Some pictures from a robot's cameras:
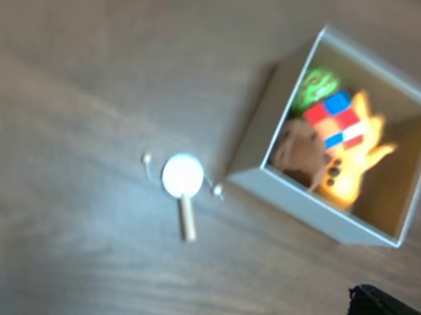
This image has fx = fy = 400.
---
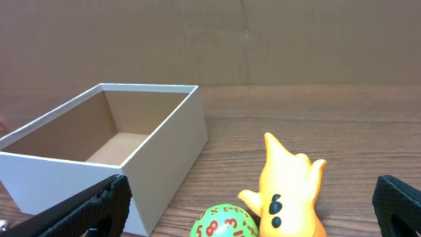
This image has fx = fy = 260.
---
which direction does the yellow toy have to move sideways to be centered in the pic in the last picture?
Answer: left
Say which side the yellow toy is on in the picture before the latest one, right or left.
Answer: right
